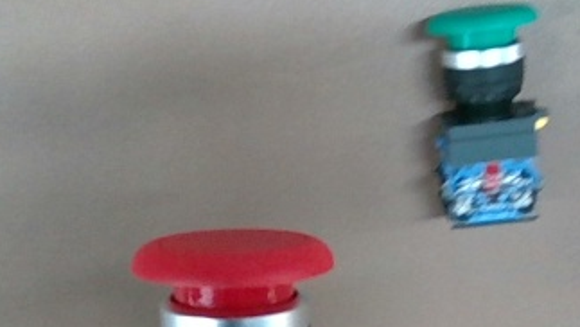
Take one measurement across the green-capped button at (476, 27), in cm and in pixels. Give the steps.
Actual span ~ 3.5 cm
Opposite edges: (428, 32), (530, 22)
Apparent span = sqrt((530 - 428)**2 + (32 - 22)**2) = 102 px
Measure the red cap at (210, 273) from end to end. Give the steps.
Actual span ~ 3.8 cm
Opposite edges: (139, 276), (327, 270)
Apparent span = sqrt((327 - 139)**2 + (276 - 270)**2) = 188 px
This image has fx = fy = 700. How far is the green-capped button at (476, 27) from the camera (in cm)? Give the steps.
Distance = focal length * actual span / apparent span = 700 * 3.5 / 102 = 24.0 cm
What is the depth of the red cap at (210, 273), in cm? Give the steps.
Distance = focal length * actual span / apparent span = 700 * 3.8 / 188 = 14.1 cm
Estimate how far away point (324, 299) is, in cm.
30.8
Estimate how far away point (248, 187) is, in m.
0.293
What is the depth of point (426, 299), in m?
0.304
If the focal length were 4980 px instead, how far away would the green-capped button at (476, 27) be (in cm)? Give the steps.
Distance = focal length * actual span / apparent span = 4980 * 3.5 / 102 = 170.9 cm
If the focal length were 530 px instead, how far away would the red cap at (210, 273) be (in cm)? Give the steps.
Distance = focal length * actual span / apparent span = 530 * 3.8 / 188 = 10.7 cm
